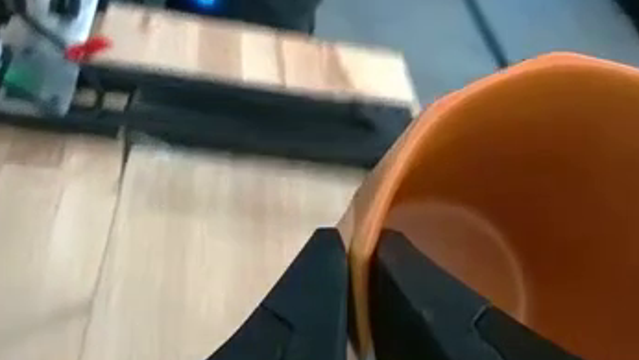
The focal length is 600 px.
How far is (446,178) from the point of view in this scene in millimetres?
143

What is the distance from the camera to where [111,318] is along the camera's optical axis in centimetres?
22.3

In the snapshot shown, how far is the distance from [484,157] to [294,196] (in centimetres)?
15.8

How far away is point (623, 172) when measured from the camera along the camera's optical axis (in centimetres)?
13.5

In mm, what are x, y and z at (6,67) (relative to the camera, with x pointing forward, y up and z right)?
(451, 86, -240)

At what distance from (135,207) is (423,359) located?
0.21 m

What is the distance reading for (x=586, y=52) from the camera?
2.79 m

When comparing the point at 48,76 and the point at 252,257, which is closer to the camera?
the point at 252,257

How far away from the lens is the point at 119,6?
590 mm

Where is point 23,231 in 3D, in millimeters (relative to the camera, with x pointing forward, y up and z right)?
(398, -34, -197)

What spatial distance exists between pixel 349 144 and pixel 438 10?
232.1 centimetres

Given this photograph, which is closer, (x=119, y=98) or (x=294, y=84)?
(x=119, y=98)

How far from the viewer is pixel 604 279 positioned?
5.74 inches

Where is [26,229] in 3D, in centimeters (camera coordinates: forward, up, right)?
(39.9, -3.3, -19.5)

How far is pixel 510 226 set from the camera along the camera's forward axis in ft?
0.50

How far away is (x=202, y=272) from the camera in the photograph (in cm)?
24.7

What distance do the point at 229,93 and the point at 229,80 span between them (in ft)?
0.06

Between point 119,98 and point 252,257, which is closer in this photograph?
point 252,257

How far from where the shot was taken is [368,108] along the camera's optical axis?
554 millimetres

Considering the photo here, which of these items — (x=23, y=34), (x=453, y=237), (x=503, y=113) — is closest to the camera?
(x=503, y=113)

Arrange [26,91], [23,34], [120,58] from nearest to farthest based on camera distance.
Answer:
[26,91]
[23,34]
[120,58]

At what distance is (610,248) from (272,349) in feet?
0.36

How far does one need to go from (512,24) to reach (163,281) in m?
2.82
